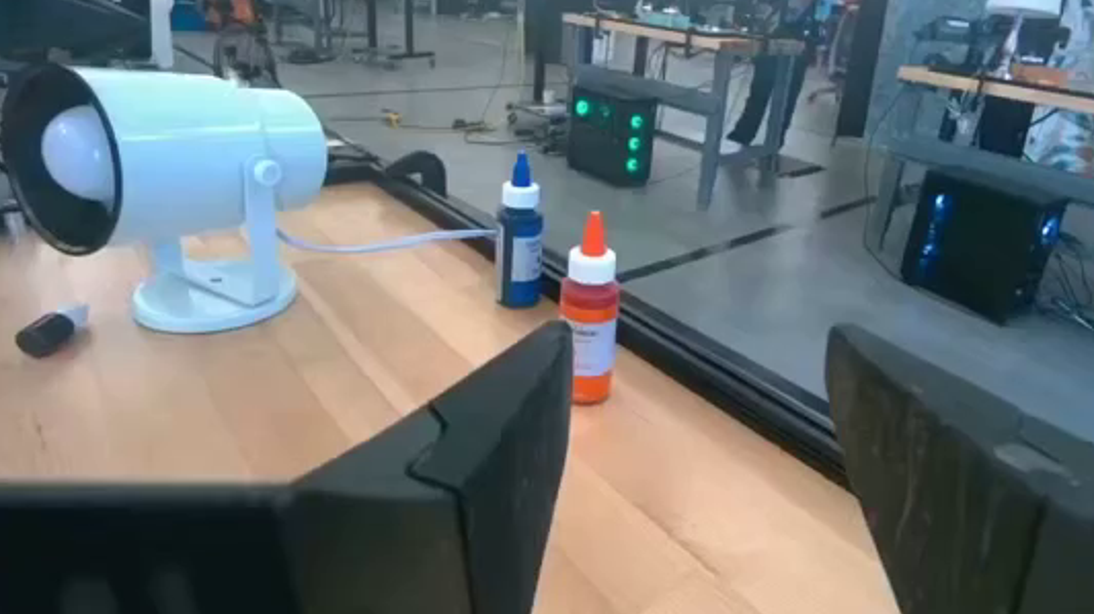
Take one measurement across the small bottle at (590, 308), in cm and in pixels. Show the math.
Actual size ≈ 3.4 cm
Opposite edges: (561, 308), (616, 308)
Apparent size = 616 − 561 = 55 px
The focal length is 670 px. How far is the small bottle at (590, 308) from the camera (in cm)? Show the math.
Distance from the camera = focal length × actual size / apparent size = 670 × 3.4 / 55 = 41.4 cm
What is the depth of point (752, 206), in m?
3.439
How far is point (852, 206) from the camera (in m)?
3.660
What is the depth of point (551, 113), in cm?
392.8
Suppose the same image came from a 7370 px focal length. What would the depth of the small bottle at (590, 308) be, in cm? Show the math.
Distance from the camera = focal length × actual size / apparent size = 7370 × 3.4 / 55 = 455.6 cm
